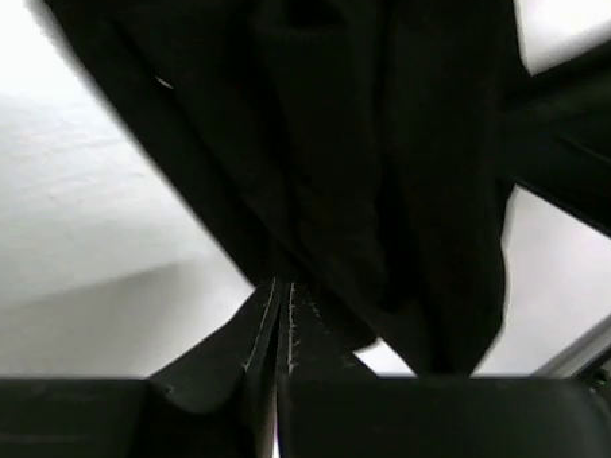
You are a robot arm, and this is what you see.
### Find the clothing and give the pixel. If it isn't there, say none.
<352, 135>

